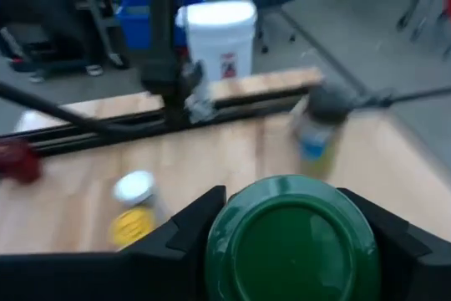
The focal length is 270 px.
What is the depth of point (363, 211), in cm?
8.3
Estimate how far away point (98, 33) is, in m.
2.142
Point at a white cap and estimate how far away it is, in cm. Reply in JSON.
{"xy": [133, 188], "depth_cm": 36.3}
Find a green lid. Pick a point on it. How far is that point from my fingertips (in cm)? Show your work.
Where the fingertips would meet: pixel (282, 198), depth ≈ 10.9 cm
Green lid: pixel (292, 247), depth ≈ 6.6 cm
Ahead = object depth - fingertip depth = 6.6 - 10.9 = -4.3 cm
Right of the fingertips ≈ -0.2 cm
Down from the fingertips ≈ 0.5 cm
Distance = √(ahead² + right² + down²) = √((-4.3)² + (-0.2)² + 0.5²) = 4.3 cm
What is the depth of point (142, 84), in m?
0.510
